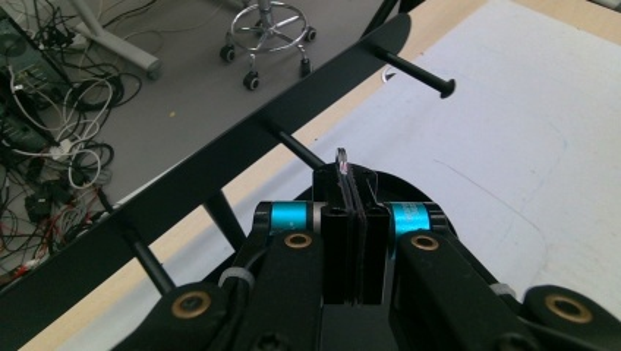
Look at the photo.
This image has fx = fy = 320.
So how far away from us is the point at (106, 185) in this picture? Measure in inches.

44.9 in.

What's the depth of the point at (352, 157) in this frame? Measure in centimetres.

34.4 cm.

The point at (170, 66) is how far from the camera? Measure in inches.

56.4 in.

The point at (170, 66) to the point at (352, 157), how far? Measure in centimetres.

136.9 cm.

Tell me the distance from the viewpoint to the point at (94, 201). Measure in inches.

44.6 in.

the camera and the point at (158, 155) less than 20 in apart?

No.

